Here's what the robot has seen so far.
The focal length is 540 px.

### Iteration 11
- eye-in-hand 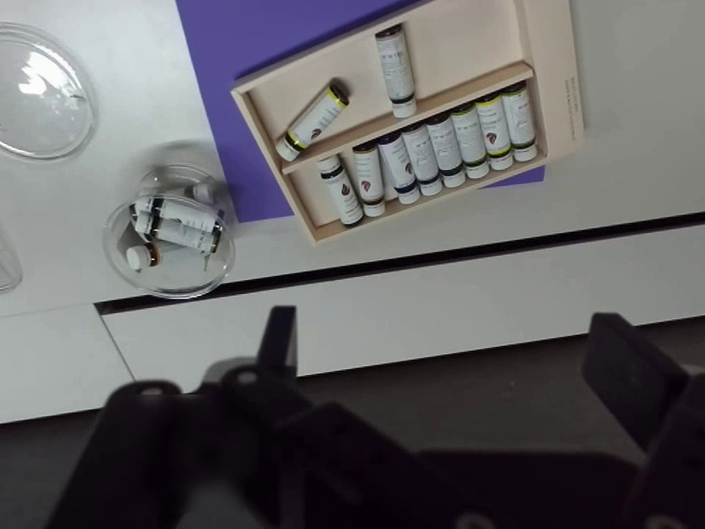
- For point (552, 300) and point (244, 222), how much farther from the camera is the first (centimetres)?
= 12.1

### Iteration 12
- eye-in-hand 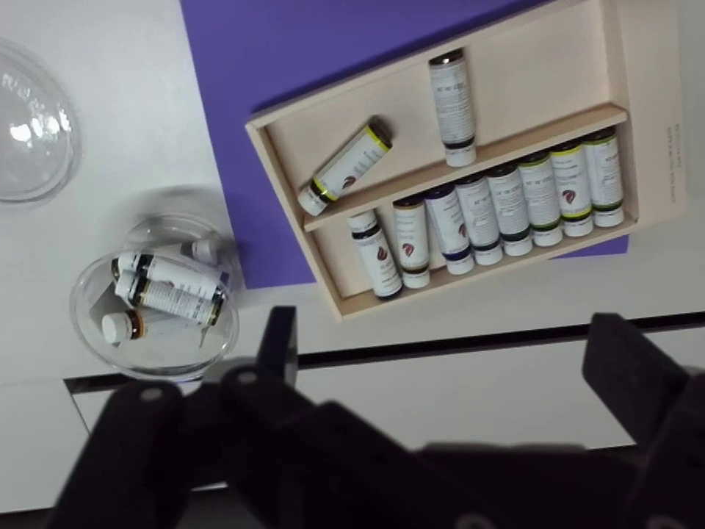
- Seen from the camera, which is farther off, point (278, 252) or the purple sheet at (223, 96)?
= point (278, 252)
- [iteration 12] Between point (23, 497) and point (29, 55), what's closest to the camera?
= point (29, 55)

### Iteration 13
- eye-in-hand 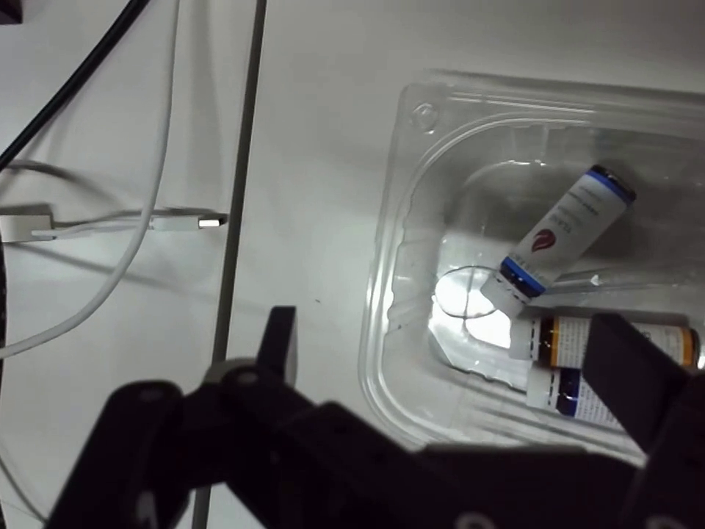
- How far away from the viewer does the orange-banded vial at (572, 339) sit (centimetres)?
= 24.9
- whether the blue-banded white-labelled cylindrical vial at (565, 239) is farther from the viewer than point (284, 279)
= No
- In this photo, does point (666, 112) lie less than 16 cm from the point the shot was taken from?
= No
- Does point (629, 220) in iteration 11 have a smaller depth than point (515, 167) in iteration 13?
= No

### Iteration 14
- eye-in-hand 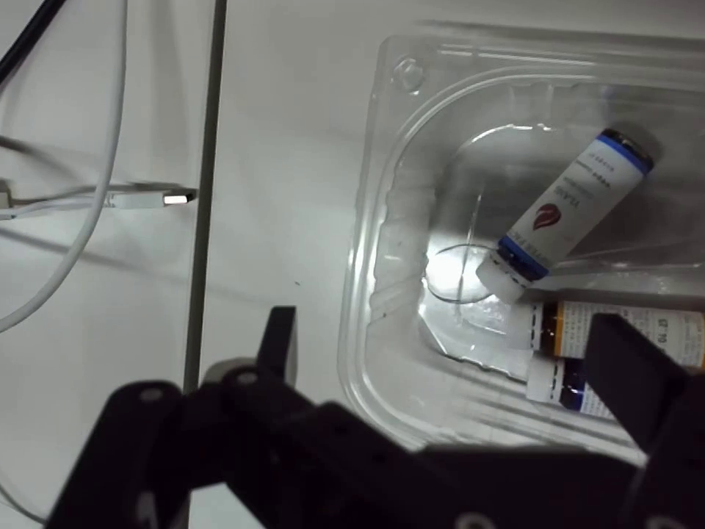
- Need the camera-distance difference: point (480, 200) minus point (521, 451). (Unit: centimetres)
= 15.2
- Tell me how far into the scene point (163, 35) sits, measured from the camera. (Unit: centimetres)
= 29.1
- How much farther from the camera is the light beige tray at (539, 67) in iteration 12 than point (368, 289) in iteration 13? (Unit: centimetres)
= 7.4

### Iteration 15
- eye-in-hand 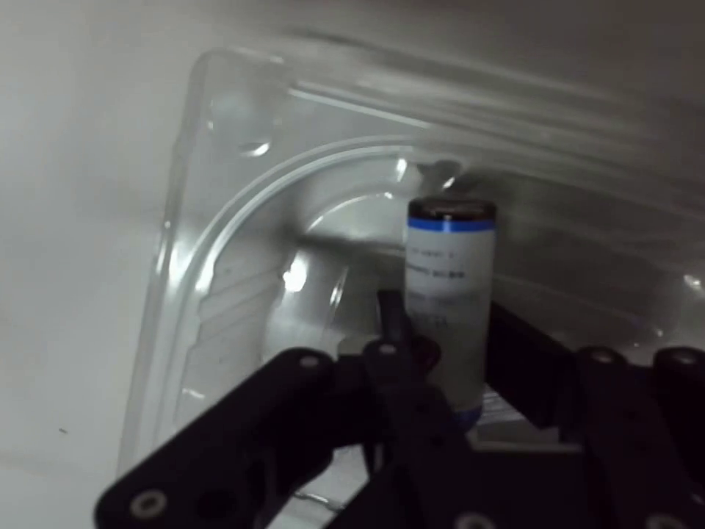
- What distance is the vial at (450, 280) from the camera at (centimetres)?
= 14.3

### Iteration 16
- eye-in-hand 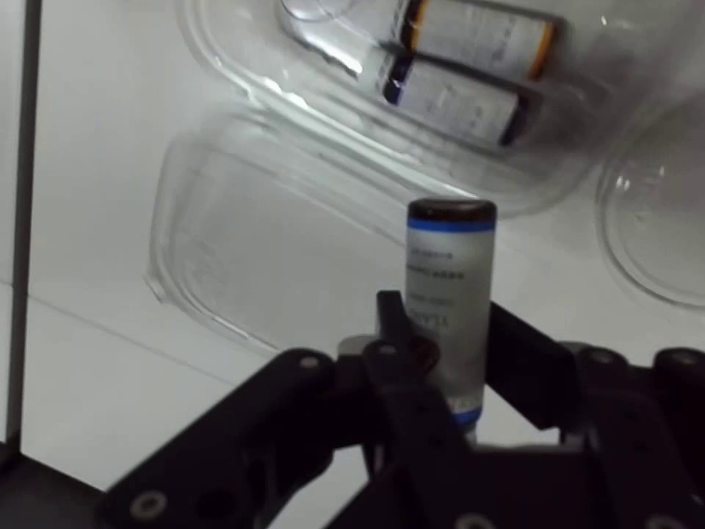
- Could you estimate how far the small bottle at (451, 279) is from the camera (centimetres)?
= 14.3
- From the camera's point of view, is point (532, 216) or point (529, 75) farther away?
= point (532, 216)
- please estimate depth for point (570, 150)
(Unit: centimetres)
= 26.4
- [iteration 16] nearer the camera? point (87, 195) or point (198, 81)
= point (198, 81)
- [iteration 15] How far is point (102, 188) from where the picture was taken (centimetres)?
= 17.9
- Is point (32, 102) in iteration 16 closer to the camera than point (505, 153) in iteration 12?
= Yes
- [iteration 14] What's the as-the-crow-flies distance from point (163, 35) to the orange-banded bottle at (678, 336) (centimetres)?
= 28.5
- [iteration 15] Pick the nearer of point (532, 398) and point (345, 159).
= point (532, 398)
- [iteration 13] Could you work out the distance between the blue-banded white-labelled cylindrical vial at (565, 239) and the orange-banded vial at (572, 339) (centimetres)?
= 4.7
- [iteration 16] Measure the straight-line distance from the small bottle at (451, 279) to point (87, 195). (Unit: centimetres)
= 28.4
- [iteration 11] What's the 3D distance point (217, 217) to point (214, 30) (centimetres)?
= 16.5
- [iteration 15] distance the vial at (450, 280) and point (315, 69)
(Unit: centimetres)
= 7.8
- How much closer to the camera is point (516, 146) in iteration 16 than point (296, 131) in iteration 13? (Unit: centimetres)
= 4.2
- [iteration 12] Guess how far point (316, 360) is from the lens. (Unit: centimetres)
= 51.4
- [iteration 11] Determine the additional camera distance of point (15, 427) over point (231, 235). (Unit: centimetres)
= 21.0
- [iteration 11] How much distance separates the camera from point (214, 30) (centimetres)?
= 45.3
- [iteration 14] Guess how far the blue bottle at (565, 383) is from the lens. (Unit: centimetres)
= 22.9
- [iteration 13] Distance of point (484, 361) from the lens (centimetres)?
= 28.9
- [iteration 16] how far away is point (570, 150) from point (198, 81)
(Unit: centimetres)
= 19.8
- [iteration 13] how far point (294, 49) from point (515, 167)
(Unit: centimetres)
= 14.0
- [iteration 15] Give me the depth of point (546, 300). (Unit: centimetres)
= 17.4
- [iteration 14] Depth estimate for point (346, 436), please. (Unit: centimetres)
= 8.9
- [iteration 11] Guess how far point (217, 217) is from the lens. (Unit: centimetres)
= 51.4
